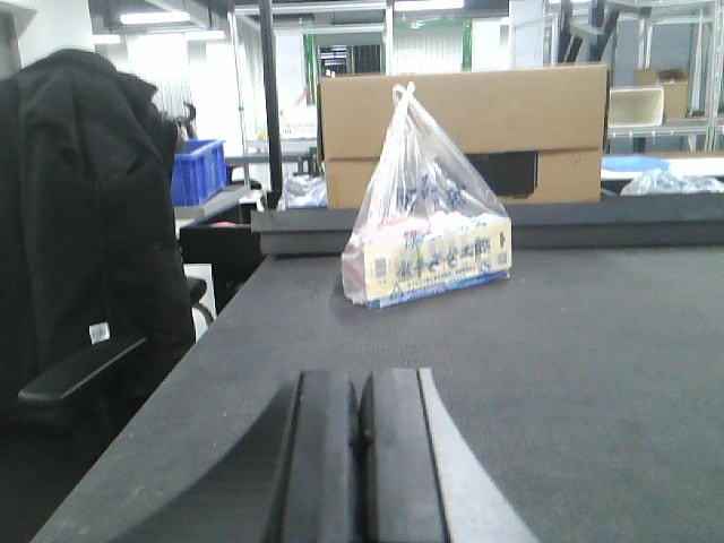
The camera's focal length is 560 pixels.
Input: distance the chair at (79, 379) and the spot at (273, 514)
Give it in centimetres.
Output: 79.3 centimetres.
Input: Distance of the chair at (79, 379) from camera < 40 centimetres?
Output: No.
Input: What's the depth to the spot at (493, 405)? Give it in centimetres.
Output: 45.2 centimetres.
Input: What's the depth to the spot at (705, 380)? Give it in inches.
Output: 18.7 inches.
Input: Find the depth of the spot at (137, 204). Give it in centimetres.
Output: 96.7 centimetres.
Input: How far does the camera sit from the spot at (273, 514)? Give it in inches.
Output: 2.8 inches.
